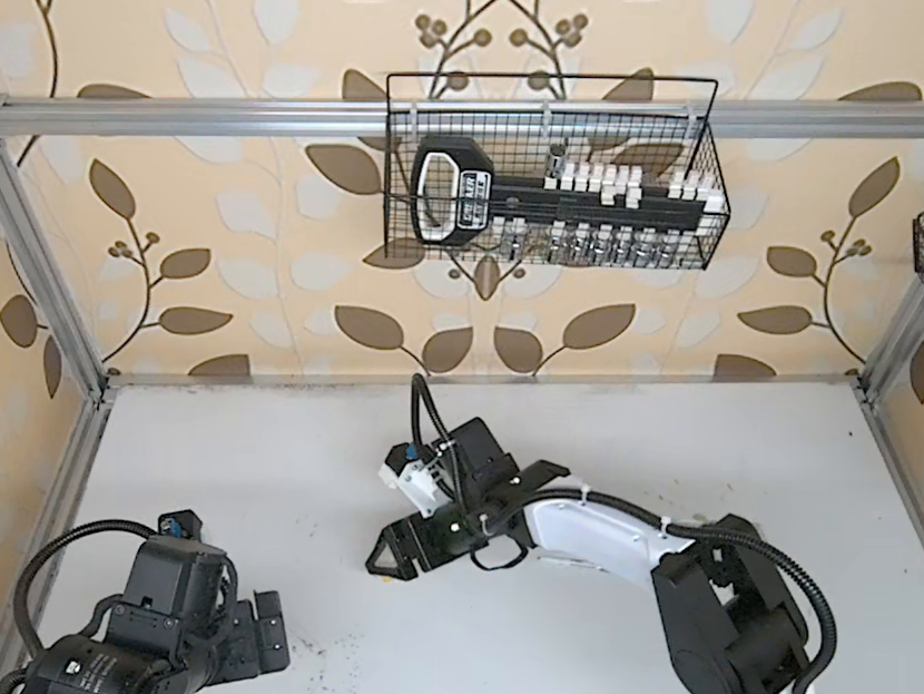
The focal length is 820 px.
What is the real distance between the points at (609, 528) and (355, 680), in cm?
39.1
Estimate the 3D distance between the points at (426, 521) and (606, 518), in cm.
27.6
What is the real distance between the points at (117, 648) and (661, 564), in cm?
39.4
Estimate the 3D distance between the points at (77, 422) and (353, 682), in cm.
64.8
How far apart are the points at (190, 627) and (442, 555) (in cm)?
38.4
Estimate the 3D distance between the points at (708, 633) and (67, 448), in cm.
99.8
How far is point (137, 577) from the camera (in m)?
0.57
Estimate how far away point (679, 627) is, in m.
0.62
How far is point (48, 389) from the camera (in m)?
1.18
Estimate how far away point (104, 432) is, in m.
1.20
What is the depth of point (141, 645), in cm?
56.2
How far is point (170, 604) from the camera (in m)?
0.56
